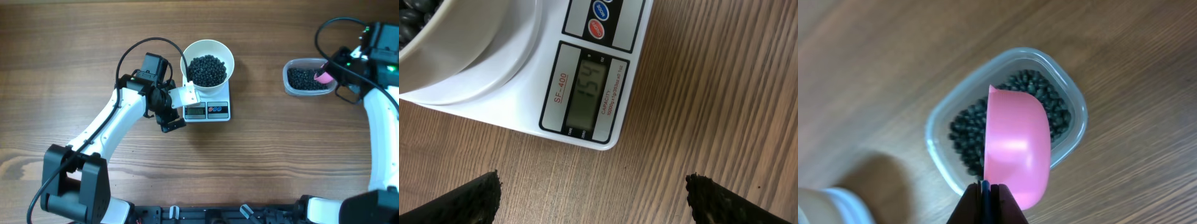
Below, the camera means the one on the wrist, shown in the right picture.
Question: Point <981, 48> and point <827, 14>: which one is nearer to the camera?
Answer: point <981, 48>

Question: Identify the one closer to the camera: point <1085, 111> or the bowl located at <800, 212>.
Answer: point <1085, 111>

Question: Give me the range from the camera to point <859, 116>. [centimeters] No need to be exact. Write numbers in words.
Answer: thirty-seven centimetres

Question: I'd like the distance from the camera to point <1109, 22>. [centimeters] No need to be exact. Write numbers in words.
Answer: twenty-nine centimetres

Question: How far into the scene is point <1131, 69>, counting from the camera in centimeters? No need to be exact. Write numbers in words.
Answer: twenty-eight centimetres

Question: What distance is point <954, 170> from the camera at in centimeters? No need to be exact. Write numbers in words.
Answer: twenty-six centimetres

